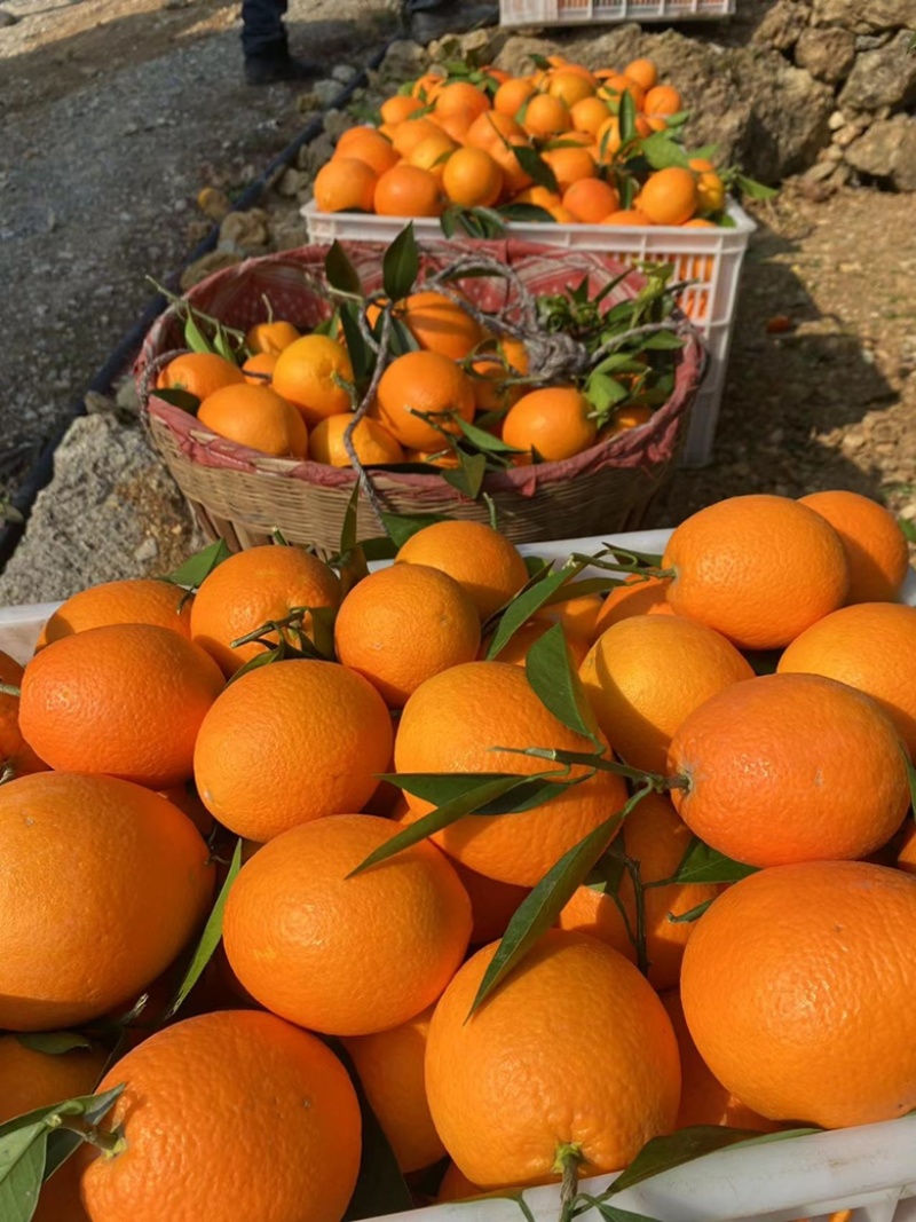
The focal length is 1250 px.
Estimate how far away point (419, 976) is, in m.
0.46
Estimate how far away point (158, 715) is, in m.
0.51
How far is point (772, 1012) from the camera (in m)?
0.43
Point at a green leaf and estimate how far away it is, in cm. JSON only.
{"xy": [549, 901], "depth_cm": 44.8}
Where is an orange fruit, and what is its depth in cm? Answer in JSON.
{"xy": [544, 1073], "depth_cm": 42.9}
